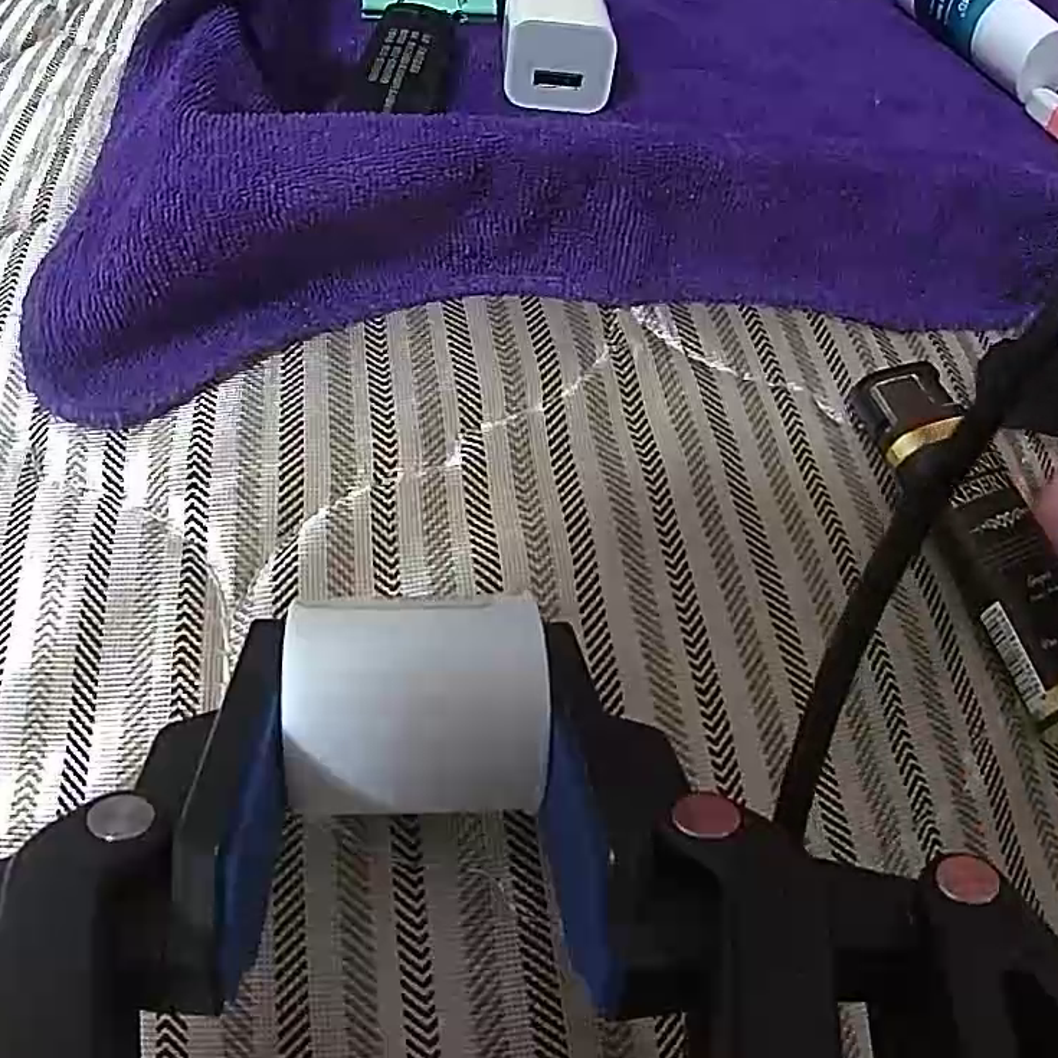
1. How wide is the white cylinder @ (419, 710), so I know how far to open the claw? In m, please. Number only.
0.031
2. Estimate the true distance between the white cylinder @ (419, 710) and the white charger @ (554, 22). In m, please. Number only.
0.170
